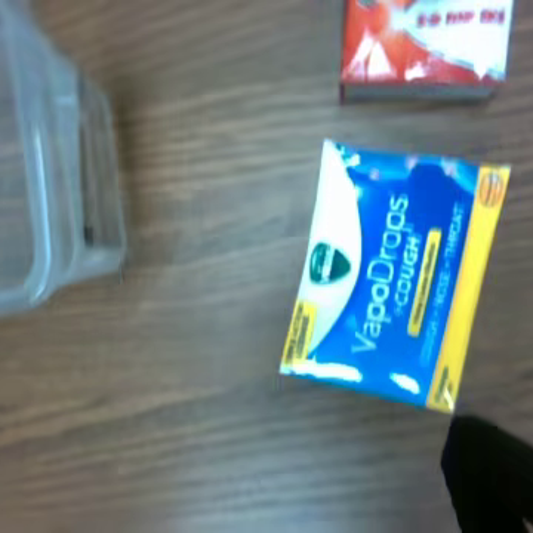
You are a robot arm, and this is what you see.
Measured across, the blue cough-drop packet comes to 7.6 cm.
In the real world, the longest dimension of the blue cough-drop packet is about 11.0 cm.
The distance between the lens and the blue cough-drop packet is 21.6 cm.
